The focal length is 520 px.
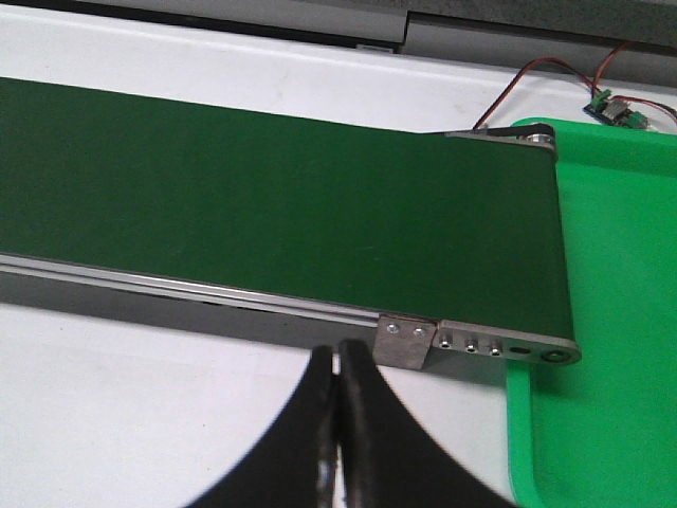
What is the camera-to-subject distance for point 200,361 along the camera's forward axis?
1.138 feet

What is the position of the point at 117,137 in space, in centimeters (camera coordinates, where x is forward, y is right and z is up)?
(36.3, -15.0, 7.2)

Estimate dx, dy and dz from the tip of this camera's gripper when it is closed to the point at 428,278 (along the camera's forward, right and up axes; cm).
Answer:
(19.4, 5.3, 1.0)

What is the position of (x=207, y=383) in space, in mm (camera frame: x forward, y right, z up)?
(339, -82, -92)

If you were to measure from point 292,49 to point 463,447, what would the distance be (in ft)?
1.34

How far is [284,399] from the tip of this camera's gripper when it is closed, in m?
0.23

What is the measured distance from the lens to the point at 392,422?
0.261 feet

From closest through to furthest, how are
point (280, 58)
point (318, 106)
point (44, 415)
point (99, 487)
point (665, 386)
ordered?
point (99, 487) < point (44, 415) < point (665, 386) < point (318, 106) < point (280, 58)

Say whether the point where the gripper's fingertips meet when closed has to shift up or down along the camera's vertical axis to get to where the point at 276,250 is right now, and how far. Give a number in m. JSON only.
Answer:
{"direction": "up", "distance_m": 0.027}

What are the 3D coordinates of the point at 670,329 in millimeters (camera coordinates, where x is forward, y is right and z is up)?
(368, 235, -62)

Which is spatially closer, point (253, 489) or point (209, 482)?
point (253, 489)

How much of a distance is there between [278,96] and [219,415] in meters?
0.30

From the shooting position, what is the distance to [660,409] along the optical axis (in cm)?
33.6

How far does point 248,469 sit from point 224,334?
0.975 feet

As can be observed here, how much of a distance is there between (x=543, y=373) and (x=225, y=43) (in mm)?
429

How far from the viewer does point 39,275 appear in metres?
0.31

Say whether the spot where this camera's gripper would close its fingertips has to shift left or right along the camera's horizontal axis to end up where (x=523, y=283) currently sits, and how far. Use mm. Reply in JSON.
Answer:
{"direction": "right", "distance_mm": 108}

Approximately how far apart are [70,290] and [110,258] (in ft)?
0.21

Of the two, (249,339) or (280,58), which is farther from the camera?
(280,58)

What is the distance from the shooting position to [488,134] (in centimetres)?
39.3

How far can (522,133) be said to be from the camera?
1.268ft

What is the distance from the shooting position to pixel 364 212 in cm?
33.7

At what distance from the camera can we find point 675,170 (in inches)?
17.62

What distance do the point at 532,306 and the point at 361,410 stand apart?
0.24m

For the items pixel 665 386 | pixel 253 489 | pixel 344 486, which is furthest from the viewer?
pixel 665 386

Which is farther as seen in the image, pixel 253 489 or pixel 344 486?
pixel 344 486

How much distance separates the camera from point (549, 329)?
11.52 inches
